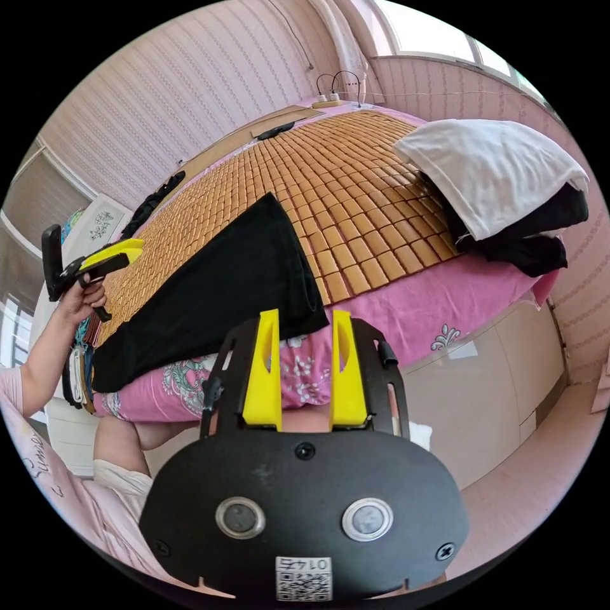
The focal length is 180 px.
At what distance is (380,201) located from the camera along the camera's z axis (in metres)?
0.221

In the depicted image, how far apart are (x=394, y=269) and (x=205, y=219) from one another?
448 mm

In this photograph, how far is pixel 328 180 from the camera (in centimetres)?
27.4

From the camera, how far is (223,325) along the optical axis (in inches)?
9.27

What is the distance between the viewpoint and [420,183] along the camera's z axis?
214mm

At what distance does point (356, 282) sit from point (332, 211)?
0.128 m

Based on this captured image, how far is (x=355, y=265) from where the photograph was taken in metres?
0.202

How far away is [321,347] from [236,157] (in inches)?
31.29

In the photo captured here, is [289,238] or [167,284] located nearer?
[289,238]

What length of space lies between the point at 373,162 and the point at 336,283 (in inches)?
11.35

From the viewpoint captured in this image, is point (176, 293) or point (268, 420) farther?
point (176, 293)

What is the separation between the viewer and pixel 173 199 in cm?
61.8

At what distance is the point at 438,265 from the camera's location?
0.169 metres

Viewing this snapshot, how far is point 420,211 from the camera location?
19.7 cm

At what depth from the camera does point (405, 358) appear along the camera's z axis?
0.582 ft

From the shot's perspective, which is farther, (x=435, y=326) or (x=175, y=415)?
(x=175, y=415)

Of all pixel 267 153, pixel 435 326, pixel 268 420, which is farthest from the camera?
pixel 267 153

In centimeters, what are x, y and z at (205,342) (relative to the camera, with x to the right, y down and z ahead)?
(-14.8, 4.6, 23.7)

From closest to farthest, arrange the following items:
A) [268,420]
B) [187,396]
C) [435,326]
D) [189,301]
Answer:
1. [268,420]
2. [435,326]
3. [187,396]
4. [189,301]

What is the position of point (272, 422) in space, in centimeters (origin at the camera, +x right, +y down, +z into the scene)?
(-1.2, 4.1, 5.7)

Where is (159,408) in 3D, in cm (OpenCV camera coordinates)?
(-28.4, 18.9, 24.6)

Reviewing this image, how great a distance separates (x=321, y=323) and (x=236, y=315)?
0.391 ft

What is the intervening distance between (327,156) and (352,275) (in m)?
0.335
